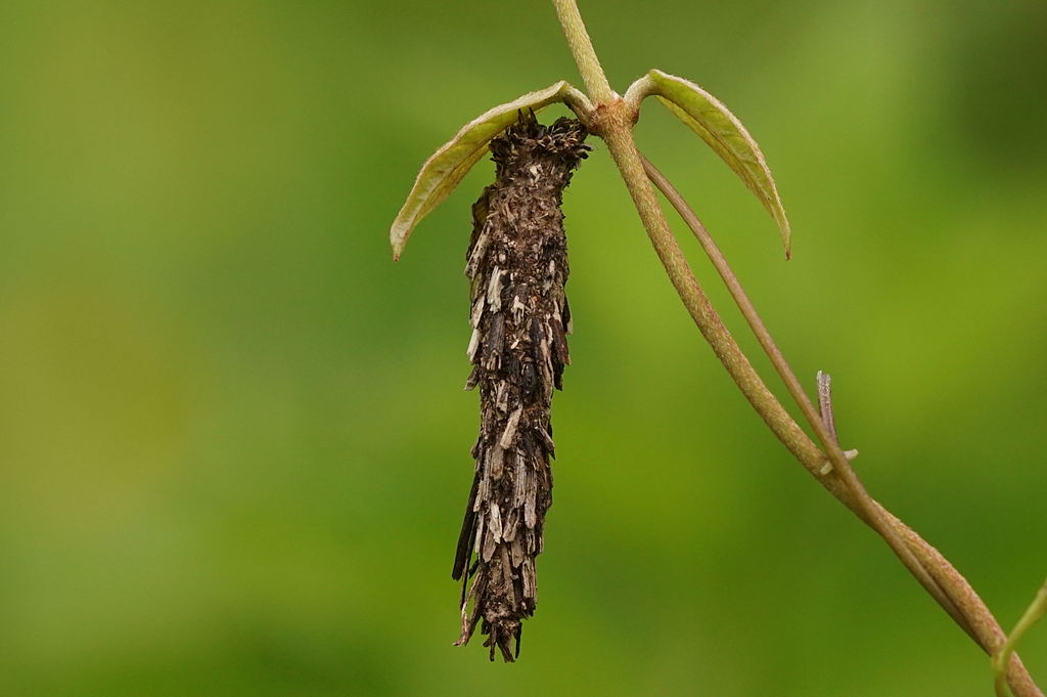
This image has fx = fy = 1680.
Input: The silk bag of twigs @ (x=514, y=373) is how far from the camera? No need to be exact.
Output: 12 centimetres
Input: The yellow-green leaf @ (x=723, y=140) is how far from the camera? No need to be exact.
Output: 12 centimetres
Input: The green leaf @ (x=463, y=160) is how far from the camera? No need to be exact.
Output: 12 centimetres
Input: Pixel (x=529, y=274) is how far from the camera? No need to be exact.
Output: 12 centimetres
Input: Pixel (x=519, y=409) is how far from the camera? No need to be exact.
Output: 12 centimetres
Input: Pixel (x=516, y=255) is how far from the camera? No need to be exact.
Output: 12 centimetres
